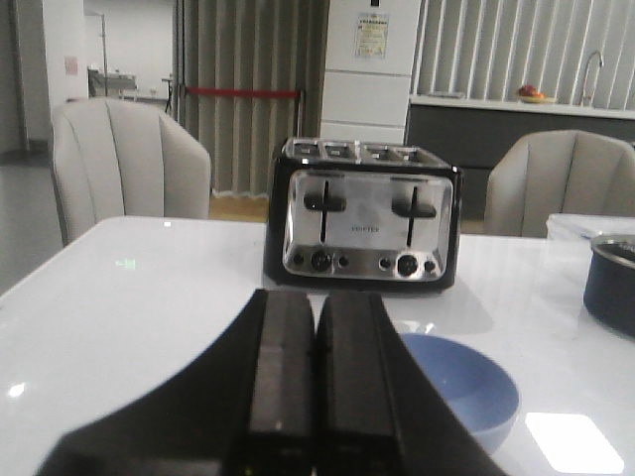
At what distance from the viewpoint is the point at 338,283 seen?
0.639 metres

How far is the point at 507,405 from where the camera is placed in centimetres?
36.8

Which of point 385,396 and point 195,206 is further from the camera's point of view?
point 195,206

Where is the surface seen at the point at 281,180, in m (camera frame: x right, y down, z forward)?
(-0.047, -0.044, 0.614)

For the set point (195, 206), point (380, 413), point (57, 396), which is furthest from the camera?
point (195, 206)

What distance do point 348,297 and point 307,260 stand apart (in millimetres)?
521

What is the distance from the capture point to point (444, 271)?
0.644 metres

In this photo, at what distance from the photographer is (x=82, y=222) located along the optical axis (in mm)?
1415

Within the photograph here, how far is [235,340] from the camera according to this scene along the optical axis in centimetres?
9.2

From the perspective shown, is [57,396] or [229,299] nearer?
[57,396]

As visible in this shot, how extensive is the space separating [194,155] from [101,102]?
31.1 cm

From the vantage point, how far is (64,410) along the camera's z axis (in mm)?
398

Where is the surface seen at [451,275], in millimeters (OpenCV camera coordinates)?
(178, 79, 651)

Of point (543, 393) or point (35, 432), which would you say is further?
point (543, 393)

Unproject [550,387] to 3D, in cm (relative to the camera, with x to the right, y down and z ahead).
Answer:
(22.4, 16.6, 47.4)

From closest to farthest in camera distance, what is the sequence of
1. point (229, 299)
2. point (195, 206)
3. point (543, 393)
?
point (543, 393) → point (229, 299) → point (195, 206)

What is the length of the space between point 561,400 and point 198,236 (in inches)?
23.08

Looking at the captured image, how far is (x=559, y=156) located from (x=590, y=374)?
1.361 meters

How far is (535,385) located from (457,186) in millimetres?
251

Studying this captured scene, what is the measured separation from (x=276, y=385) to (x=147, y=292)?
580 mm

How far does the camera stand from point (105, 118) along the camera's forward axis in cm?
149.6

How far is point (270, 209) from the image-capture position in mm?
632

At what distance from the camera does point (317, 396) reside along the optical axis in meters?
0.080
